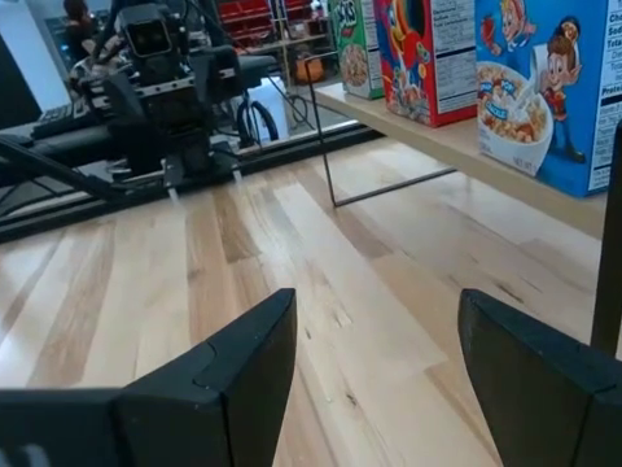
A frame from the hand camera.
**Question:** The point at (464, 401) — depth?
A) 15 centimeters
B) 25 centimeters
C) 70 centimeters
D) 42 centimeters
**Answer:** B

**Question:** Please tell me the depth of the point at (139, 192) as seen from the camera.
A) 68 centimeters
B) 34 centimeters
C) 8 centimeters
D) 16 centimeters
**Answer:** A

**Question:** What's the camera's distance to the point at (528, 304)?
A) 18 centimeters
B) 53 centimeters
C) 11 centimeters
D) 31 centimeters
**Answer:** D

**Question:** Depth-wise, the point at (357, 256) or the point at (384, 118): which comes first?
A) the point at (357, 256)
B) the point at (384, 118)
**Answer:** B

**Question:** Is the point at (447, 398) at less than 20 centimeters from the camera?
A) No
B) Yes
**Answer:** A

